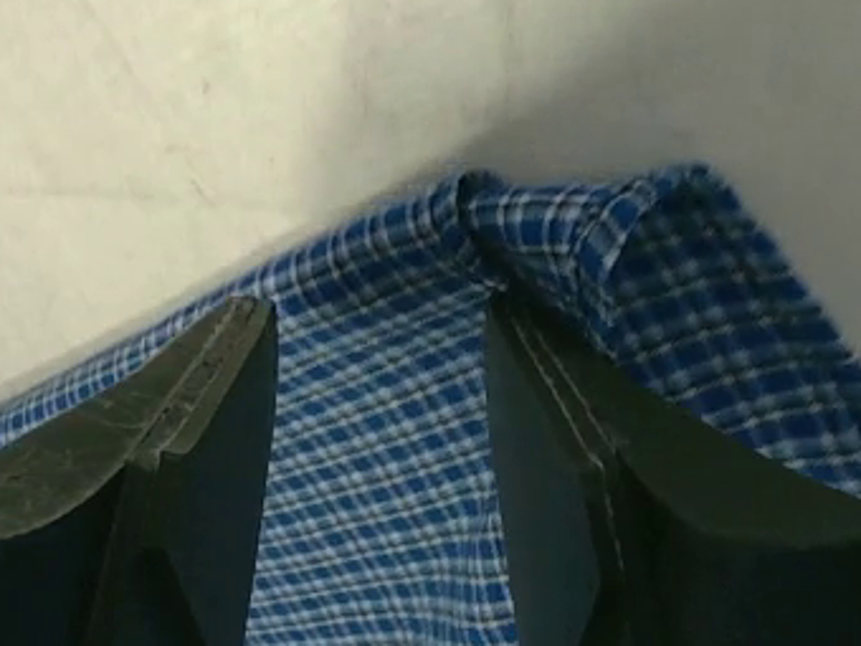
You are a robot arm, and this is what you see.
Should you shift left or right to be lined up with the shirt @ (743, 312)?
right
